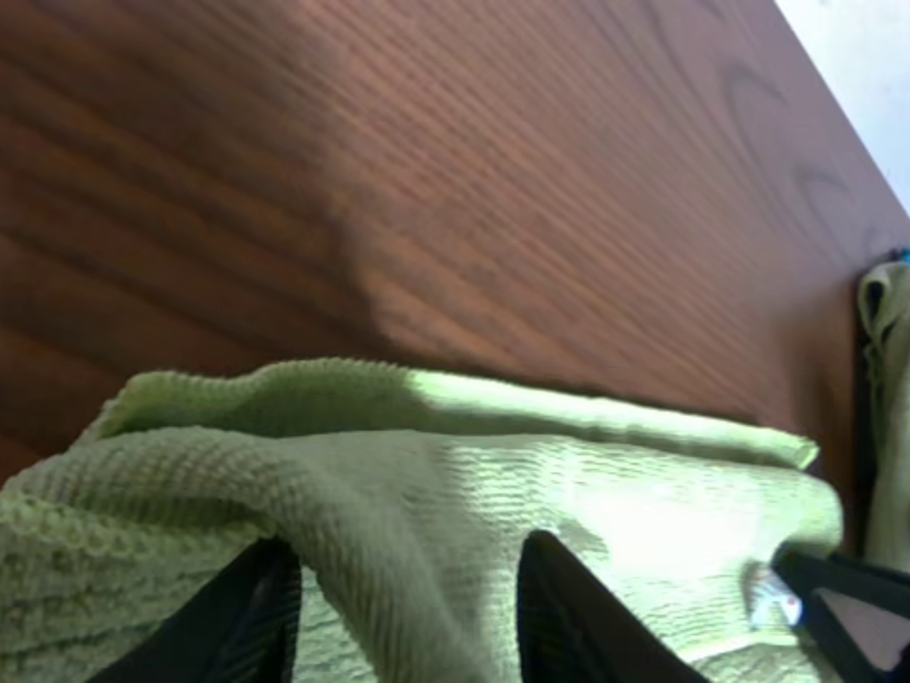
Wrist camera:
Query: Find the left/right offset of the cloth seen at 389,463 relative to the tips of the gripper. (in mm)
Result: 2 mm left
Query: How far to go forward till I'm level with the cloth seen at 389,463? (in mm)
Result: approx. 33 mm
